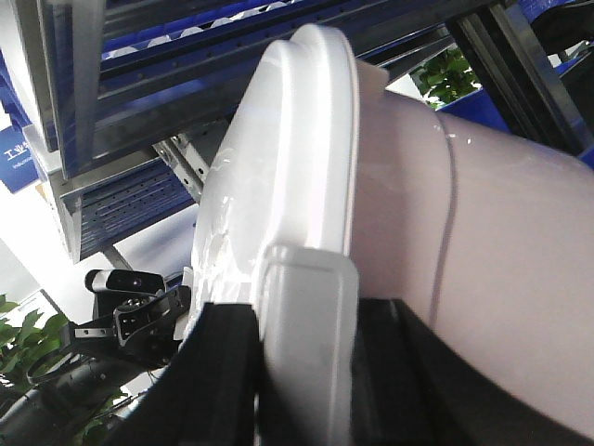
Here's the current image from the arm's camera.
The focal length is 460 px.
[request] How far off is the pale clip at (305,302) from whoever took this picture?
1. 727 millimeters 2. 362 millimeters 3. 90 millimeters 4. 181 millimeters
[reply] 3. 90 millimeters
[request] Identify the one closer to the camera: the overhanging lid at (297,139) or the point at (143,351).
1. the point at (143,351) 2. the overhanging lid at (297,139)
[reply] 2. the overhanging lid at (297,139)
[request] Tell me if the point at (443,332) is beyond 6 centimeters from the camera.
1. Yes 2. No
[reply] 1. Yes
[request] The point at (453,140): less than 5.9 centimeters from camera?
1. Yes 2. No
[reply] 2. No
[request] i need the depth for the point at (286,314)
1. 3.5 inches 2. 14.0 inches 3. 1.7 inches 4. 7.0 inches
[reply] 1. 3.5 inches
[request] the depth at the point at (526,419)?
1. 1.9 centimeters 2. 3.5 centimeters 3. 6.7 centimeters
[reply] 3. 6.7 centimeters
